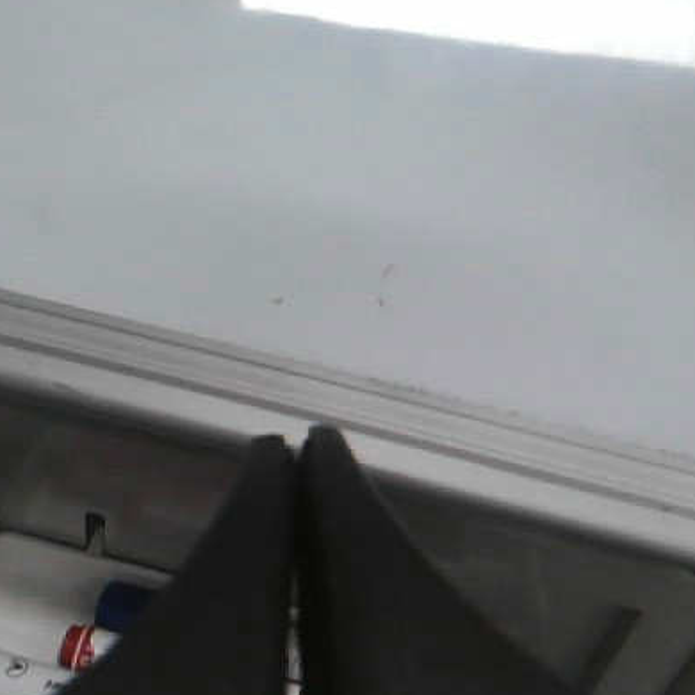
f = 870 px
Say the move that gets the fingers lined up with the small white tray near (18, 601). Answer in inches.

About 3.7 in left and 5.5 in down.

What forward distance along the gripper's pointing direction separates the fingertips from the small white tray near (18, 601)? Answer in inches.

5.5 in along the approach axis.

